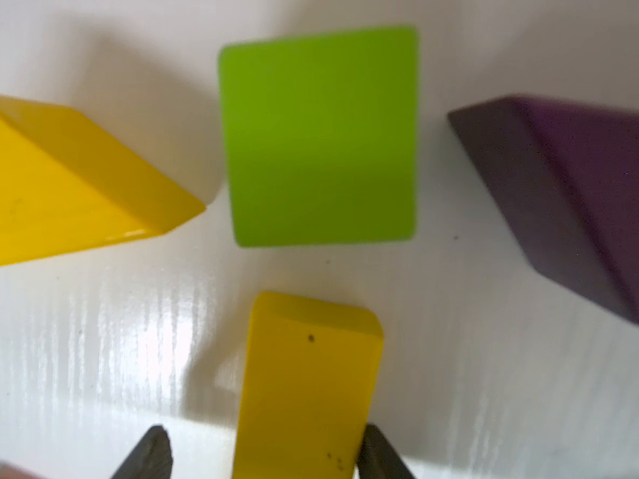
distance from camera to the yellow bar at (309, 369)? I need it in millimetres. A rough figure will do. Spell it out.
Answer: Eighty millimetres.
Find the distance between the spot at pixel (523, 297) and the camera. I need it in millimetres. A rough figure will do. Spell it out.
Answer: One hundred one millimetres.
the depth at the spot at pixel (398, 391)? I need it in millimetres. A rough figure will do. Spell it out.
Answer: One hundred five millimetres.
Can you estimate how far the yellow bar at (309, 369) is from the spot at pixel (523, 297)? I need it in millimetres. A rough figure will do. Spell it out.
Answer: Fifty-eight millimetres.
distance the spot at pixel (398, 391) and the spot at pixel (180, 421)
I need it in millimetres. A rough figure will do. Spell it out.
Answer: Sixty-four millimetres.
